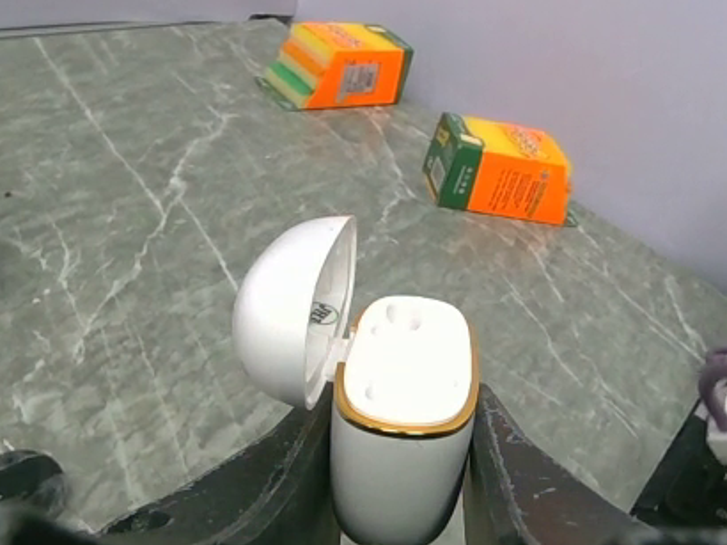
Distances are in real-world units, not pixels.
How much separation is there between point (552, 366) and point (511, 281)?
0.104 metres

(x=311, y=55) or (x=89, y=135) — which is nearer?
(x=89, y=135)

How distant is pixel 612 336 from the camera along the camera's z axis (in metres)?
0.574

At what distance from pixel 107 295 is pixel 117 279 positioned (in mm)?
18

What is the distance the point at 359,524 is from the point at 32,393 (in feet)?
1.120

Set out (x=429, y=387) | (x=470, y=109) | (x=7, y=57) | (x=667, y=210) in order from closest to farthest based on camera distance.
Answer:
(x=429, y=387) → (x=7, y=57) → (x=667, y=210) → (x=470, y=109)

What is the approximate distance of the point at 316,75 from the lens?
752 millimetres

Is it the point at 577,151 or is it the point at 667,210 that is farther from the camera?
the point at 577,151

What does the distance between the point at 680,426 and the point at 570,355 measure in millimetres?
99

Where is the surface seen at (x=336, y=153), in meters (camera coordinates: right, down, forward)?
(-0.026, -0.117, 0.707)

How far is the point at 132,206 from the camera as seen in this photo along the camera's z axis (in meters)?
0.553

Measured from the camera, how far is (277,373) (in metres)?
0.104

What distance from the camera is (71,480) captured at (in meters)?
0.360

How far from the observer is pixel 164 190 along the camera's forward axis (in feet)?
1.908

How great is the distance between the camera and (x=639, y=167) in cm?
75.1

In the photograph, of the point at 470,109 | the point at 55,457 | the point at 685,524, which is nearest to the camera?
the point at 55,457

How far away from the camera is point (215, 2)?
91.7cm

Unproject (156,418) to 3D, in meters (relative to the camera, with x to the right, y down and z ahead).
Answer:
(-0.116, 0.083, 0.402)

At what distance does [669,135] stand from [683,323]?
8.67 inches

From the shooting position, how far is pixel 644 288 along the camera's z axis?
0.653 metres

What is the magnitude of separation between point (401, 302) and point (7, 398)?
13.08 inches

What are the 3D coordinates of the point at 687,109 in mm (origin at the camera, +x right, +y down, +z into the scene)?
(337, -170, 699)

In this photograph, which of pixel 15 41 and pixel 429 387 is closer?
pixel 429 387
